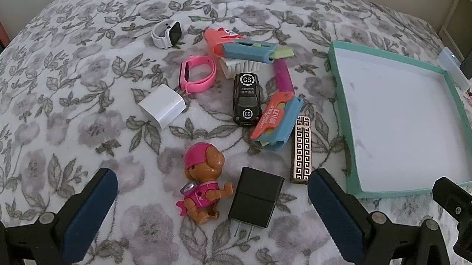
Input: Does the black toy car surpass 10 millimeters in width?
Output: yes
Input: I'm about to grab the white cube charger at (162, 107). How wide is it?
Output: The width across the white cube charger at (162, 107) works out to 44 millimeters.
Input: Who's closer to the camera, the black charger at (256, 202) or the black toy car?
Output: The black charger at (256, 202) and the black toy car differ in depth, and the closer of them is the black charger.
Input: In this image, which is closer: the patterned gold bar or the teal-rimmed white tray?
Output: Of the patterned gold bar and the teal-rimmed white tray, nearest the camera position is the patterned gold bar.
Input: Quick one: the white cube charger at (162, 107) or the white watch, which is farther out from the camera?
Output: Depth comparison of the white watch and the white cube charger at (162, 107): the farther is the white watch.
